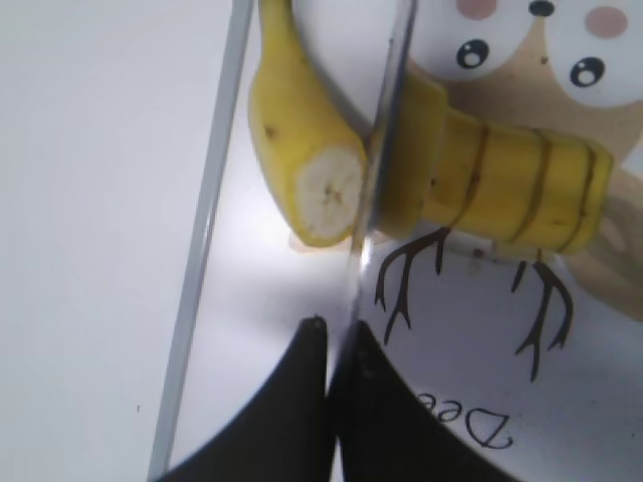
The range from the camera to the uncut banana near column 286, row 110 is 17.0cm.
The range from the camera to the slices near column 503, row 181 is 15.0cm.
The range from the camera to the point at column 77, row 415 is 22.0cm.
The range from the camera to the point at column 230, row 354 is 20.2cm.
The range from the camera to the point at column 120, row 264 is 21.4cm.
